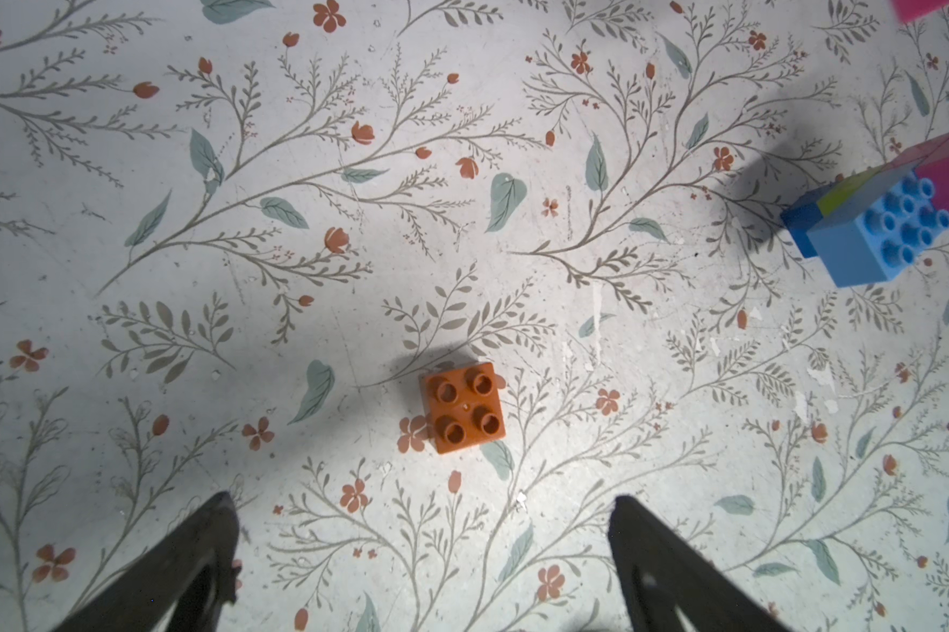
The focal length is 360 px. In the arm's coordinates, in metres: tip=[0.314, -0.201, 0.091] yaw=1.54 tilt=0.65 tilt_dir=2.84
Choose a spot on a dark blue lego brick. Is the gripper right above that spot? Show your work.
Dark blue lego brick: pixel (801, 216)
Where the gripper would land: (402, 452)
Offset right in the image ≈ 0.243 m
Offset up in the image ≈ 0.121 m
Image right, in the arm's axes = (cos(yaw), sin(yaw)) = (cos(1.54), sin(1.54)) = (0.031, 1.000)
Image up, in the arm's axes = (-sin(yaw), cos(yaw)) = (-1.000, 0.031)
Move = offset right × image right + offset up × image up = 0.243 × (0.031, 1.000) + 0.121 × (-1.000, 0.031) = (-0.113, 0.247) m
New position = tip + move = (0.314, -0.201) + (-0.113, 0.247) = (0.201, 0.046) m
Length of the move = √((-0.113)² + 0.247²) = 0.272 m
Lined up (within 0.02 m)? 0.272 ≥ 0.02, so no
